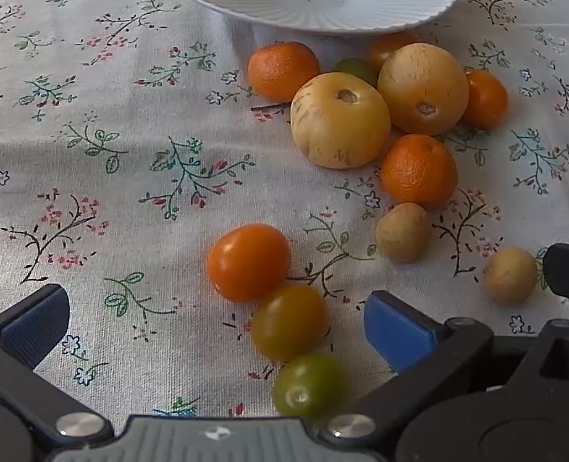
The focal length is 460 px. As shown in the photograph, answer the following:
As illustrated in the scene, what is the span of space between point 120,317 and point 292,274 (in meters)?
0.076

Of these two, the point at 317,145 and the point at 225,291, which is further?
the point at 317,145

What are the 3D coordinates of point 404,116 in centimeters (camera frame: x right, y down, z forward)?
(6.4, -5.8, 23.0)

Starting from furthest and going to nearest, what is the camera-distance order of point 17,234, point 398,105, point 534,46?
point 534,46, point 398,105, point 17,234

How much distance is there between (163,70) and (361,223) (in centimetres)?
14.3

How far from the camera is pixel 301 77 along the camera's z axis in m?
0.226

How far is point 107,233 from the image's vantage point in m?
0.204

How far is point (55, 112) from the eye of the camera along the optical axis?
230 mm

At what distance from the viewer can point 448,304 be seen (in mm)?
196

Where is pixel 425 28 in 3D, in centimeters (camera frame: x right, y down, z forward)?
(10.1, -13.6, 28.5)

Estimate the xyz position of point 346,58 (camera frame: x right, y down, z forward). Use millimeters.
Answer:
(41, -106, 271)

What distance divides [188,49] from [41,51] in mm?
105

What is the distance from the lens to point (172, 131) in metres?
0.228

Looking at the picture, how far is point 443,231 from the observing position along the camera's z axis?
21.5 cm

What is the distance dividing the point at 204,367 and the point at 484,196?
163mm

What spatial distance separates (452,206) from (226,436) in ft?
0.626

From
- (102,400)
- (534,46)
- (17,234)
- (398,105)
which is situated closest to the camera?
(102,400)

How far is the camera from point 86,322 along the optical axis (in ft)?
0.581

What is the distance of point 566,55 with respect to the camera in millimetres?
296

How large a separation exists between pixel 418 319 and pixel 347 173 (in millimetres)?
122

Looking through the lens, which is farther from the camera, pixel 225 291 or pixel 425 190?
pixel 425 190

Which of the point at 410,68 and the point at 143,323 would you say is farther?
the point at 410,68

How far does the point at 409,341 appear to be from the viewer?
113mm
